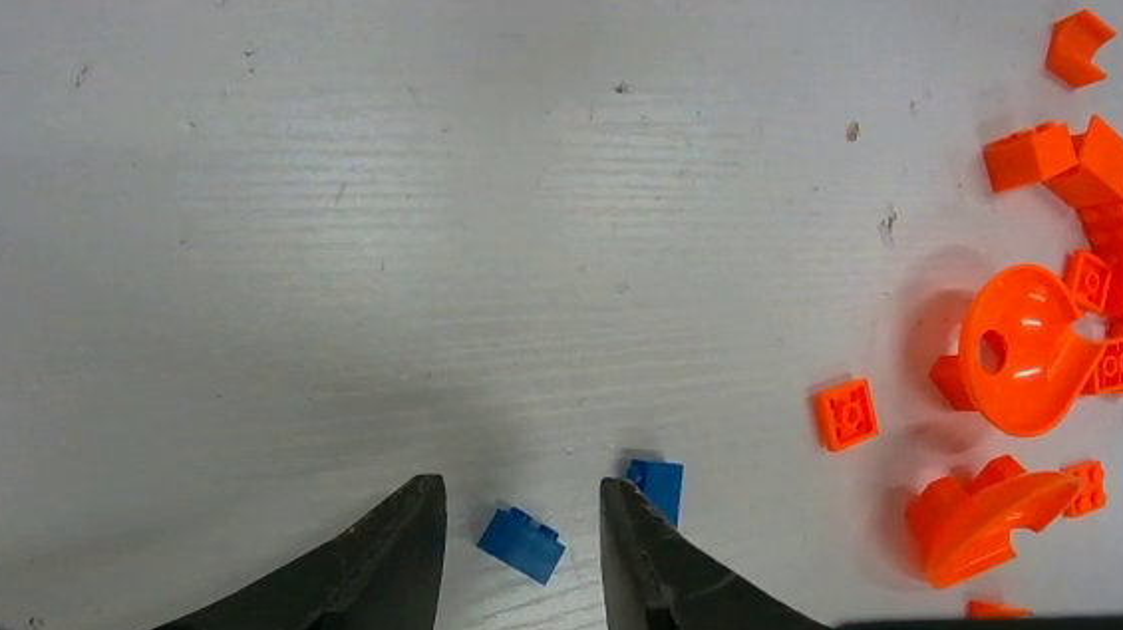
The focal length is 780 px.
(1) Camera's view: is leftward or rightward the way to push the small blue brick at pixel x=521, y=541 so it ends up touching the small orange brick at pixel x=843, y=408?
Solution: Rightward
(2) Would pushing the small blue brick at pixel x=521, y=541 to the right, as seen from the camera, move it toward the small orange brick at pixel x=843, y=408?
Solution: Yes
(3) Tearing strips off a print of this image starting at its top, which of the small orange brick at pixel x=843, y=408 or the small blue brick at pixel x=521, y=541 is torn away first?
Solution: The small orange brick
